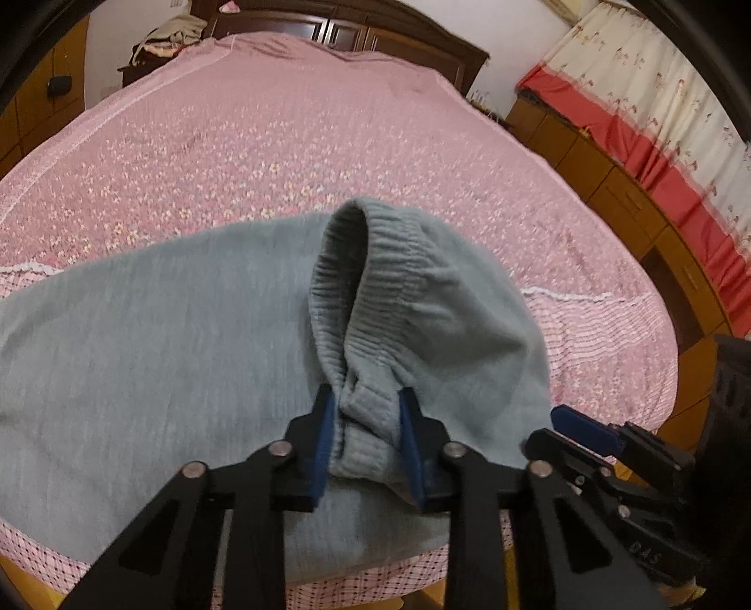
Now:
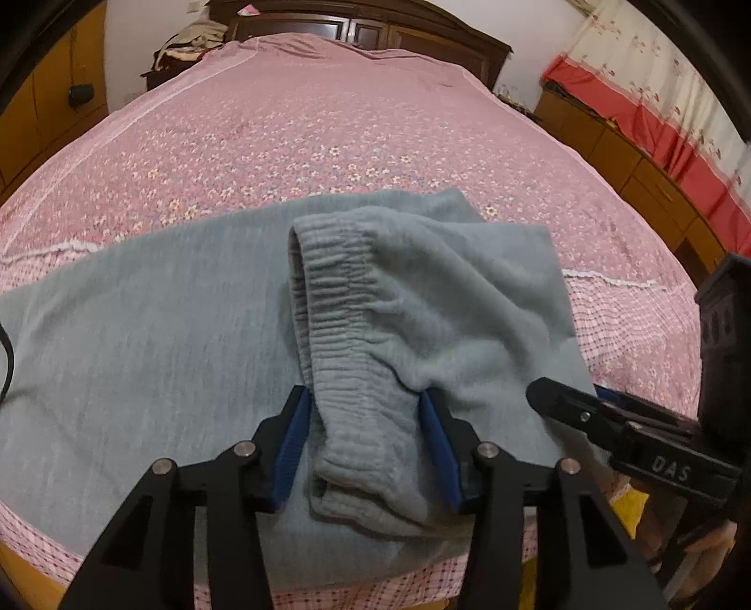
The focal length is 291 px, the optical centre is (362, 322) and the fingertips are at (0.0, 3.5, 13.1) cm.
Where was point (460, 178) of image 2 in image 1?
[400, 193]
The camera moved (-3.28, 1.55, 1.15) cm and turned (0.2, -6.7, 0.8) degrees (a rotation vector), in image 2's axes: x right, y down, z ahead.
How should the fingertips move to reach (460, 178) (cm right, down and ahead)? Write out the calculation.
In image 1: (400, 193)
Lens distortion: too large to triangulate
Depth: about 27.5 cm
Right of the camera: about 10.7 cm
Down from the camera: about -15.7 cm
Offset = (right, down, depth) - fingertips = (10.7, -15.7, 27.5) - (0.0, 3.5, 13.1) = (10.7, -19.2, 14.4) cm
Would the fingertips close on that exact spot? no
